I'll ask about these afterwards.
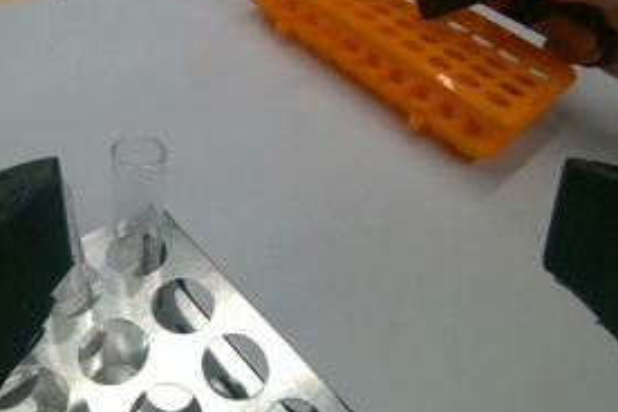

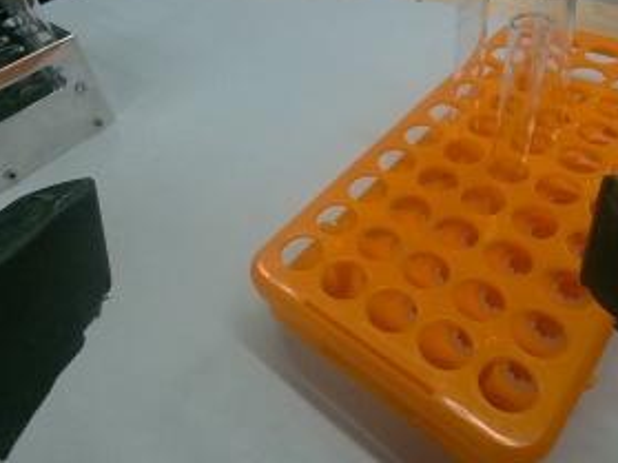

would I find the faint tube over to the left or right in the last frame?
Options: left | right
right

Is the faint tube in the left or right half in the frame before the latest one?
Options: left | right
left

